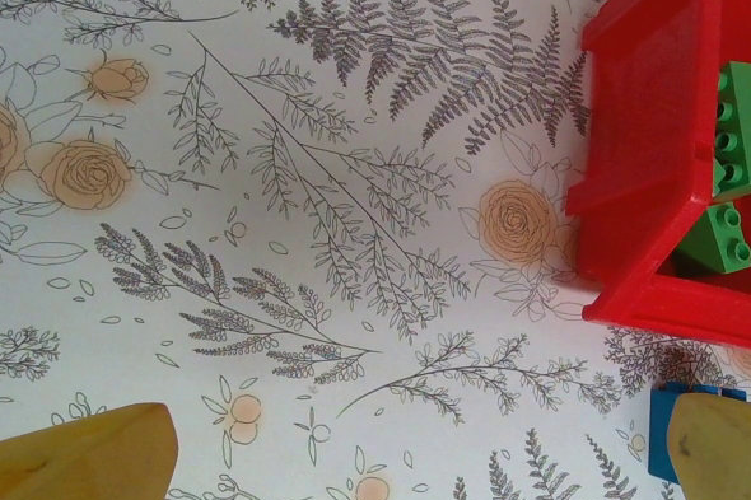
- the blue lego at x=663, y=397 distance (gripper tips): 18.1 centimeters
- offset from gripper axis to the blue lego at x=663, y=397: 11.5 centimeters to the right / 9.2 centimeters down
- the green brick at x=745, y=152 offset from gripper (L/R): 15.7 centimeters to the right
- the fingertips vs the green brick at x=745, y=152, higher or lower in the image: lower
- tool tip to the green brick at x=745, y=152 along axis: 16.1 centimeters
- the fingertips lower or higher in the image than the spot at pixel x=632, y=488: higher
